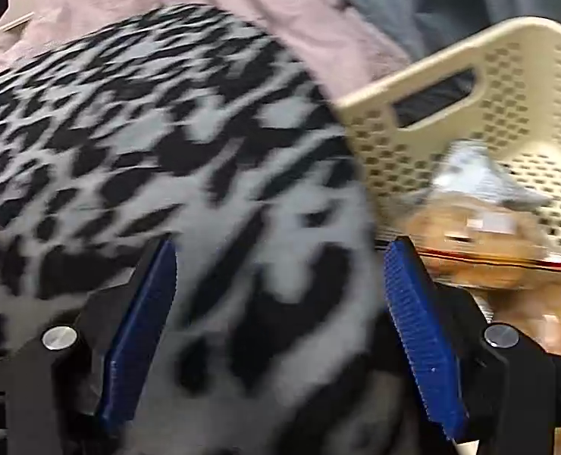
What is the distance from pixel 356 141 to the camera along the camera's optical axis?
293 mm

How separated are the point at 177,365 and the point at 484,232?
0.427ft

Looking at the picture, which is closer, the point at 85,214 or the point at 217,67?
the point at 85,214

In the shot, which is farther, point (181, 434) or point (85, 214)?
point (85, 214)

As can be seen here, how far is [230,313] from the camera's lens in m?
0.148

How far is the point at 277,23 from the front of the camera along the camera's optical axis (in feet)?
2.081

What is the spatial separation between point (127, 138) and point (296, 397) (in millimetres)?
162

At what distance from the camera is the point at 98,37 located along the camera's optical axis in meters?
0.336

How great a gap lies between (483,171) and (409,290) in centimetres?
20.0

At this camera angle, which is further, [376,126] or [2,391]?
[376,126]

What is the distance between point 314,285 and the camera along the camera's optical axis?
0.151 m

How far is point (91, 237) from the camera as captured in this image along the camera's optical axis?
18.6 centimetres

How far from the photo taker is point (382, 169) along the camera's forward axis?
309 mm

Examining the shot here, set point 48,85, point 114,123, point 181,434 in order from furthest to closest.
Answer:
point 48,85, point 114,123, point 181,434

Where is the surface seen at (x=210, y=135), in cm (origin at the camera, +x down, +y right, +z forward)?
(-4.3, -3.3, 21.7)

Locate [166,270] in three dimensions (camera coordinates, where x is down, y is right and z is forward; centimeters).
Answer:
(1.1, -2.8, 11.1)

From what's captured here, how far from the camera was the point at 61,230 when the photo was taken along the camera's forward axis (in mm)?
195

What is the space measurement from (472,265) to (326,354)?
0.085m

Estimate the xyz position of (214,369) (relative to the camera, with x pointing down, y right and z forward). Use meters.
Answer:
(0.043, -0.019, 0.135)

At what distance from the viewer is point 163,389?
0.131m

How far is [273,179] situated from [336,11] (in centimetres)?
54.2

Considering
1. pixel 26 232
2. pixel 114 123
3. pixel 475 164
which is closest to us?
pixel 26 232

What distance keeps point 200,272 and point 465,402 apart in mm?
109
